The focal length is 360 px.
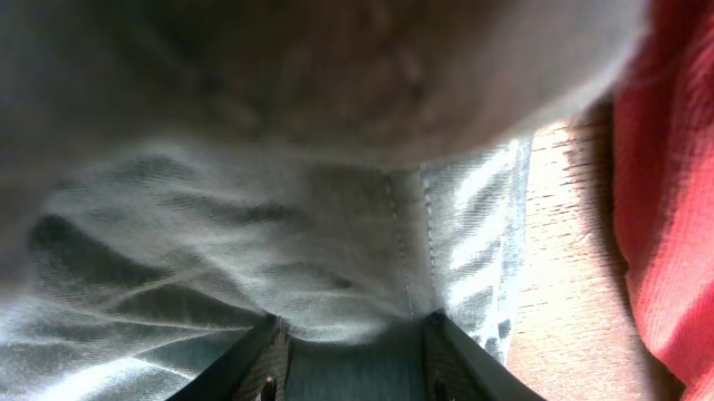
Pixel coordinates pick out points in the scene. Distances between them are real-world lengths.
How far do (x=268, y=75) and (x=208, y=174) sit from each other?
0.02 meters

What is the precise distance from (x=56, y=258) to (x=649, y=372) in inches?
7.15

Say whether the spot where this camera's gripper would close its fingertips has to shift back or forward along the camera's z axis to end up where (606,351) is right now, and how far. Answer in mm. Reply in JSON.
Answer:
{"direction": "forward", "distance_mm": 22}

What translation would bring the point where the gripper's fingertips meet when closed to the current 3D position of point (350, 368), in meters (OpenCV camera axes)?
(-0.001, 0.012, 0.004)

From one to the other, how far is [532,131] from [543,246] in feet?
0.11

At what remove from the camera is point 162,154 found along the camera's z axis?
5.9 centimetres

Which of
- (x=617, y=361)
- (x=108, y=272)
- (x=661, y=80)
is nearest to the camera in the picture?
(x=661, y=80)

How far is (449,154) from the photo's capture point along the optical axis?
62 mm

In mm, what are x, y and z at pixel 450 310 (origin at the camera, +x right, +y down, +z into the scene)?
(24, 28, 90)

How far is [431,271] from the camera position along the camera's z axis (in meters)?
0.08

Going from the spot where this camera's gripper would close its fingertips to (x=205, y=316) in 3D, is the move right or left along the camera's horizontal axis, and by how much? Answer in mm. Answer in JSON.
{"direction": "left", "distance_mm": 34}

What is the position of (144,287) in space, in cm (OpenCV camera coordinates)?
(-4.5, 1.9, 7.7)

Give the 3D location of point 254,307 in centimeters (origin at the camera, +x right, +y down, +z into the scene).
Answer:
(-2.3, 2.6, 8.5)

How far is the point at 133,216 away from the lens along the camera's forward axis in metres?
0.07

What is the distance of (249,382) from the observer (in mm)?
66

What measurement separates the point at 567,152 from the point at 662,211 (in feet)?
0.06

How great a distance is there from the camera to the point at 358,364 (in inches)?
3.90

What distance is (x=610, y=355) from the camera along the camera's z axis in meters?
0.12

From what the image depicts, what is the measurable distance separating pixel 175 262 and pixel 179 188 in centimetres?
1.9

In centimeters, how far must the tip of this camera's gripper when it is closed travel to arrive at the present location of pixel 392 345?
1.2

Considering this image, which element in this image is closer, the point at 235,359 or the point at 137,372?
the point at 235,359

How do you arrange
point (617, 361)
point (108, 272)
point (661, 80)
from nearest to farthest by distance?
point (661, 80) → point (108, 272) → point (617, 361)

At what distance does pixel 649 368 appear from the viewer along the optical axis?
0.413 feet

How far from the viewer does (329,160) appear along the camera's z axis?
0.06 meters

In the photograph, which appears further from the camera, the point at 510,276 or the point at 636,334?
the point at 636,334

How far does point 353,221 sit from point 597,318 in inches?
3.29

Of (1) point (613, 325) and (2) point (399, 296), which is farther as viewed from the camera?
(1) point (613, 325)
